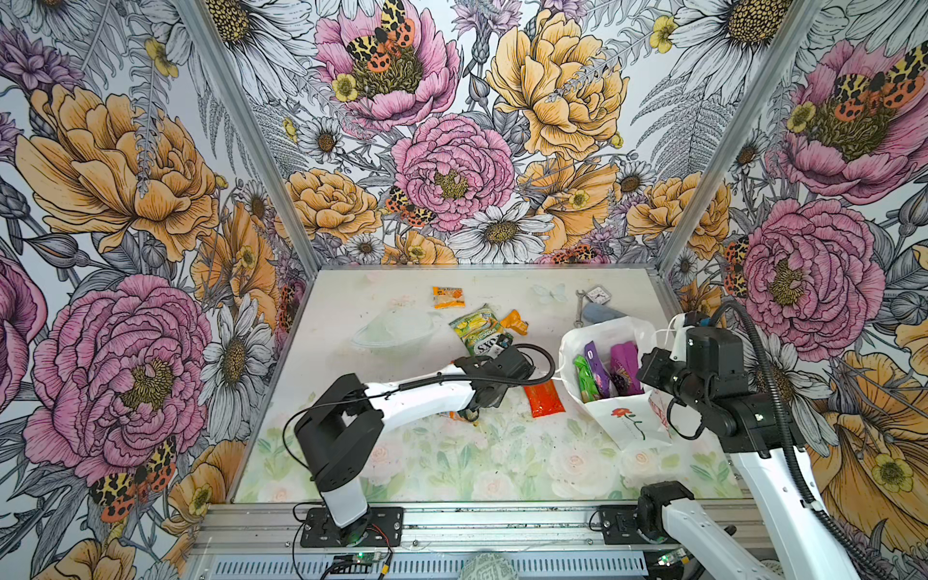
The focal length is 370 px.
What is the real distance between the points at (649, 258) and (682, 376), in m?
0.797
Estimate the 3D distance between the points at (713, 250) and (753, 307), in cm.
21.4
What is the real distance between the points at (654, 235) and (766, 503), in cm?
90.8
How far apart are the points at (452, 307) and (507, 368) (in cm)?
48.1
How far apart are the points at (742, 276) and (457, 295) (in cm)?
75.9
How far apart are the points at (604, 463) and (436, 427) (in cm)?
39.9
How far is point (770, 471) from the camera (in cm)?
42.3
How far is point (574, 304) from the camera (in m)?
1.139
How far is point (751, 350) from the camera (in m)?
0.900
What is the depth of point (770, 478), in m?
0.425
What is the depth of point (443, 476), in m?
0.818
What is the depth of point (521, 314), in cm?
111.9
